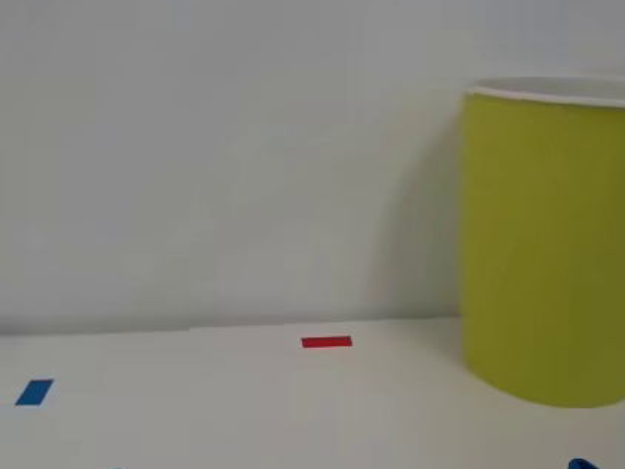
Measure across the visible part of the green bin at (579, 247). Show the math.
Physical span ≈ 28.0 cm
Edge pixels: (585, 82), (585, 406)
Apparent span = 406 - 82 = 324 px
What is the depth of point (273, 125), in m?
0.50
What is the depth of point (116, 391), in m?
0.47
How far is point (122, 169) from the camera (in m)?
0.51
